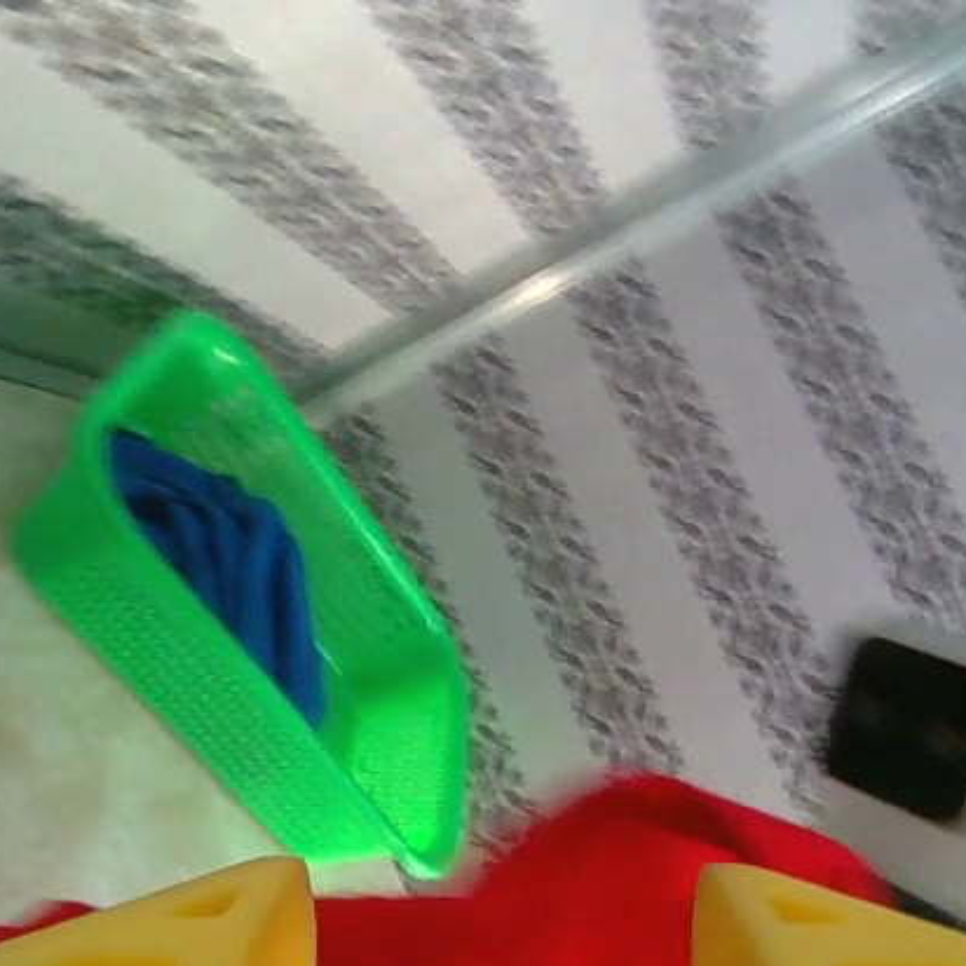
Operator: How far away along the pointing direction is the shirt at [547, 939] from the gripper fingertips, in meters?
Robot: Approx. 0.029 m.
